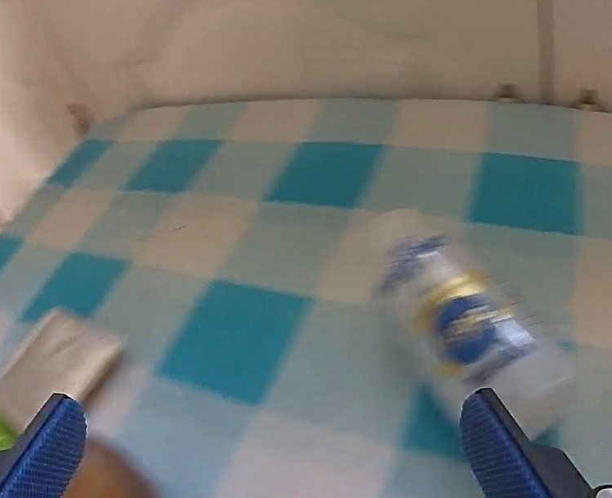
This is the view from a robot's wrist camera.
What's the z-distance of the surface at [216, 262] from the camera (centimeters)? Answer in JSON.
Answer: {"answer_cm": 25.3}
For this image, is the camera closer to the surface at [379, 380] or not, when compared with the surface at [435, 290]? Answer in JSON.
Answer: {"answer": false}
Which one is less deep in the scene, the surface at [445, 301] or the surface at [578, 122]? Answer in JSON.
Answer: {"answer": "surface at [445, 301]"}
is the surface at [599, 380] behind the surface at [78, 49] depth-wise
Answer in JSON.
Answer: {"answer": false}
